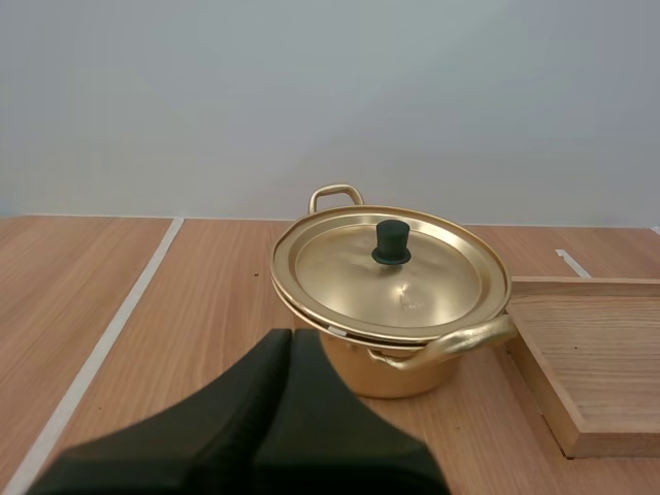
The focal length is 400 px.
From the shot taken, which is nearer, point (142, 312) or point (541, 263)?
point (142, 312)

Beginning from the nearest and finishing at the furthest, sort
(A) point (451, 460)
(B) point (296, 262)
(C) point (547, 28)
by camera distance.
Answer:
(A) point (451, 460) < (B) point (296, 262) < (C) point (547, 28)

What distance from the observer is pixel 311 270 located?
0.280 metres

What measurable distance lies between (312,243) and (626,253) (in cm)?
39.0

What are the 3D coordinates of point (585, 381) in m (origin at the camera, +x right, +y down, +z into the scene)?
(0.178, 0.098, 0.285)

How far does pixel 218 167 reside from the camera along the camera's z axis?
45.6cm

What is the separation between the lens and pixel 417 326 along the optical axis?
23.6 centimetres

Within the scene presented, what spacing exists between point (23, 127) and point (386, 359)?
0.452 m

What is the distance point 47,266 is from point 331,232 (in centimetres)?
28.6

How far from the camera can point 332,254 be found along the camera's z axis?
0.295m

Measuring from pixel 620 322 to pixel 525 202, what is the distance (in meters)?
0.196

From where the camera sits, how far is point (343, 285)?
265 millimetres

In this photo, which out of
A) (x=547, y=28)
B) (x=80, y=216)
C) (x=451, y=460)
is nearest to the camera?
(x=451, y=460)

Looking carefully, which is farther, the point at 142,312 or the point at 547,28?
the point at 547,28

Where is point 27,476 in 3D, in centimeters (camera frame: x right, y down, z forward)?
(-16.9, 12.7, 21.8)

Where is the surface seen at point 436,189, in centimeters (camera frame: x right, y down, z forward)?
(12.0, -6.7, 48.2)

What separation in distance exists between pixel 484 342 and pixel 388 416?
9.6cm

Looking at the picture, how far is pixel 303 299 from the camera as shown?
25.1cm

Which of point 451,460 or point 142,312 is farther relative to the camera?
point 142,312

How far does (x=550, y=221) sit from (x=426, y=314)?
0.354 metres

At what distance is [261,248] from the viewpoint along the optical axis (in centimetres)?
43.7

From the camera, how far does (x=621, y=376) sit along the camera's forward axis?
0.291 meters

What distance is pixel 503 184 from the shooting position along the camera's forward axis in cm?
48.3
